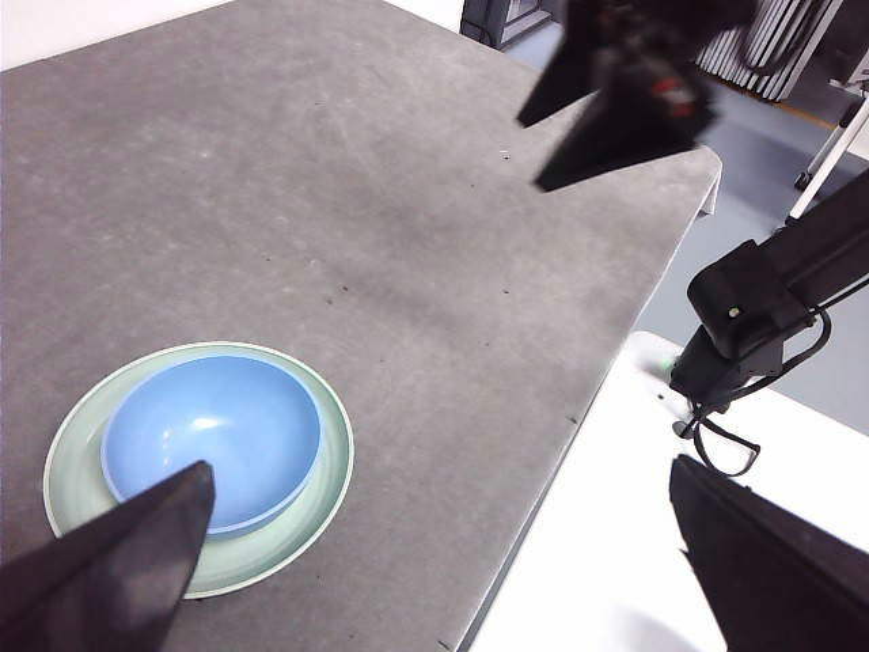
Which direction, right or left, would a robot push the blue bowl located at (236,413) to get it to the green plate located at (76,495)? left
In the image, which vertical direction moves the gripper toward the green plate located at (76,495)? down
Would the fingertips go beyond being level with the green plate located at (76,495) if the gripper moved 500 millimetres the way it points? Yes
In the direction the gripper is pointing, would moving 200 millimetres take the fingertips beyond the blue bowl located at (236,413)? No
